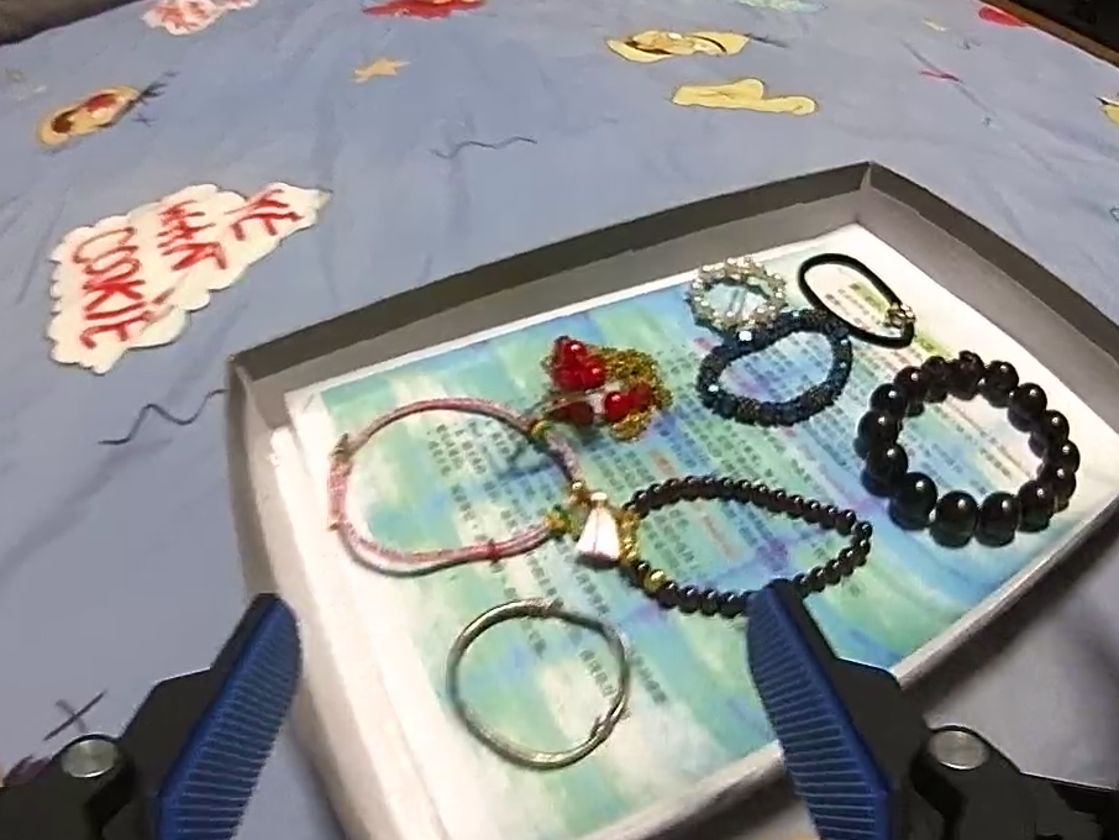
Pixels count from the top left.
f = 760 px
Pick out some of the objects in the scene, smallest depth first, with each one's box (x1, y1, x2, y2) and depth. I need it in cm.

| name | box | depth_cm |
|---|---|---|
| black bead bracelet | [618, 476, 873, 618] | 20.3 |
| black bead bracelet | [856, 352, 1081, 546] | 21.0 |
| pink bracelet | [327, 397, 620, 574] | 22.1 |
| red bead bracelet | [534, 336, 672, 441] | 25.4 |
| black bead bracelet | [697, 310, 853, 426] | 27.6 |
| silver bangle | [688, 258, 788, 334] | 30.4 |

